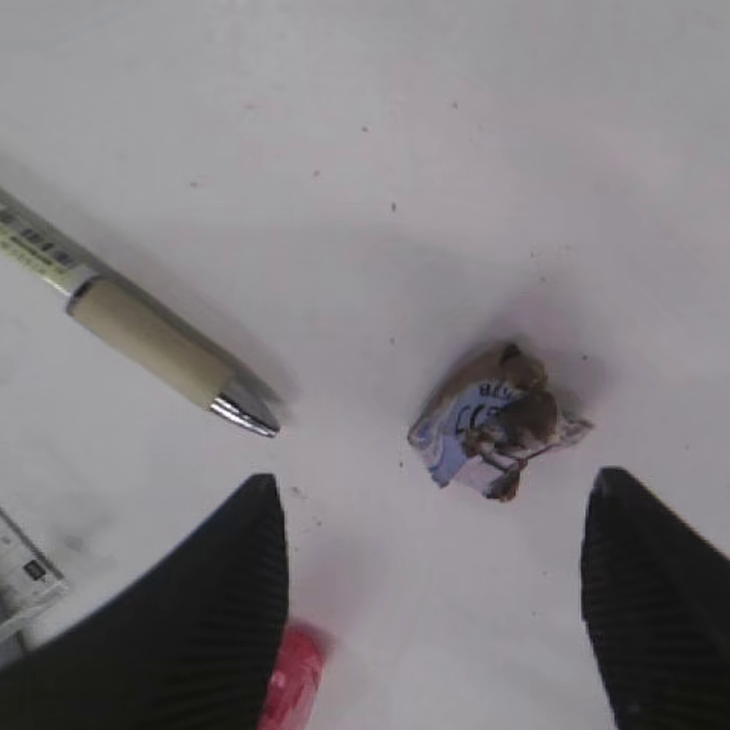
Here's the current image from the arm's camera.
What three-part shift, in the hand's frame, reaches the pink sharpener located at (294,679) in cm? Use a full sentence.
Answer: Seen from the gripper's frame, the fingertips reach the pink sharpener located at (294,679) by moving 3.4 centimeters left, 8.5 centimeters down and 3.9 centimeters forward.
